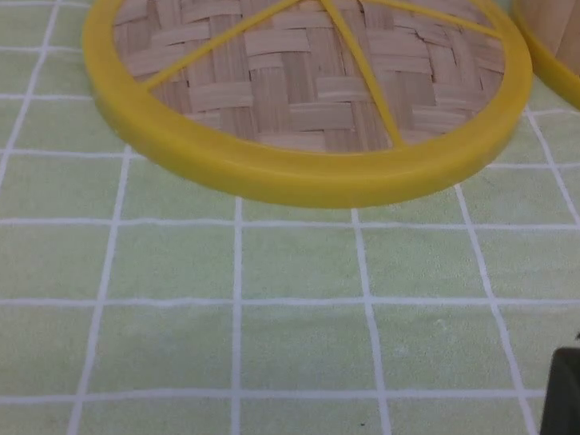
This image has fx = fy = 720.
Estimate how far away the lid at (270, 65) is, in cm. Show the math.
True size ≈ 20.9 cm
Edges: (83, 43), (528, 97)
Size in the image = sqrt((528 - 83)^2 + (97 - 43)^2) = 448 px
Distance from the camera = focal length * true size / size in the image = 720 * 20.9 / 448 = 33.6 cm
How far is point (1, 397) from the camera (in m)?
0.224
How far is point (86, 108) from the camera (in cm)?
32.7
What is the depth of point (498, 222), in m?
0.303
